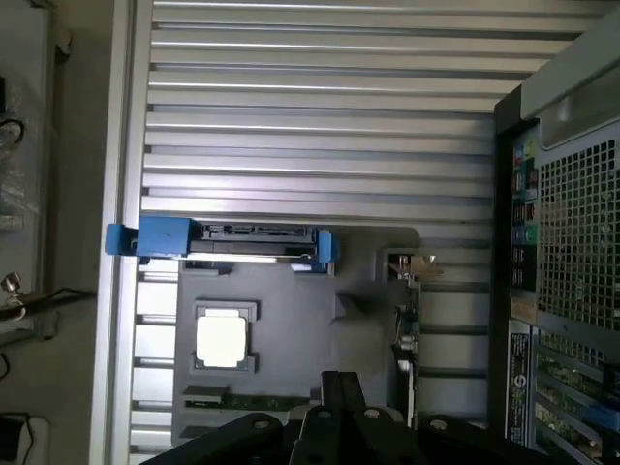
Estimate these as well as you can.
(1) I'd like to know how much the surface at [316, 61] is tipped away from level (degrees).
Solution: 0 deg
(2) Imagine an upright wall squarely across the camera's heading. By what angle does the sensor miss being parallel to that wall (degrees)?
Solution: 87 deg
